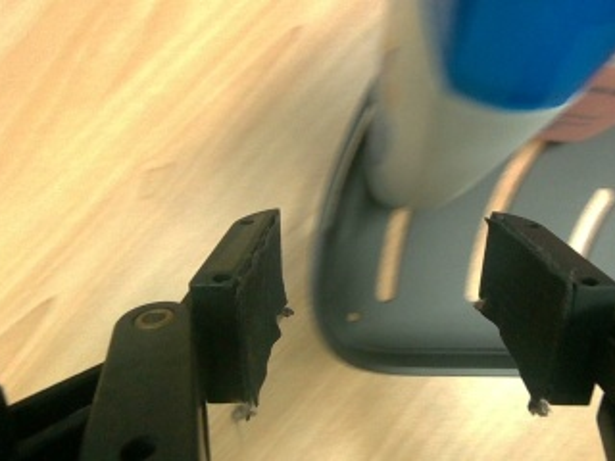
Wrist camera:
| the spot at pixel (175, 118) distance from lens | 21.1 centimetres |
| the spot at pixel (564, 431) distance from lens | 17.2 centimetres |
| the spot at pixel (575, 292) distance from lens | 6.9 centimetres |
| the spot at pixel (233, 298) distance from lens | 7.4 centimetres |
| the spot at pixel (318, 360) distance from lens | 18.9 centimetres |
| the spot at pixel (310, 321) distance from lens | 19.1 centimetres |
